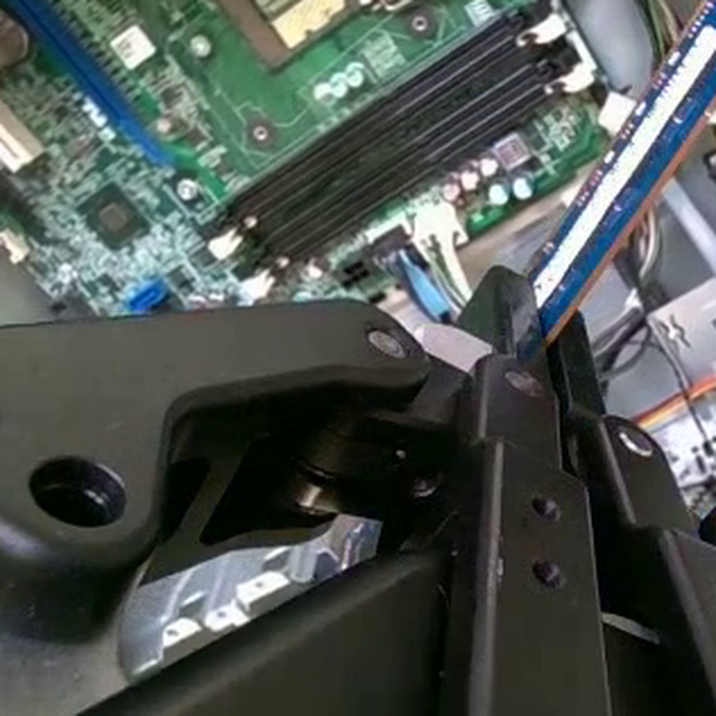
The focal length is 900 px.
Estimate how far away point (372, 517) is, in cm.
11.1
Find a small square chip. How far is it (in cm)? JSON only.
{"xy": [112, 214], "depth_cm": 36.3}
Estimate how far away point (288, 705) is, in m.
0.07
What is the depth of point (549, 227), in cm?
37.3
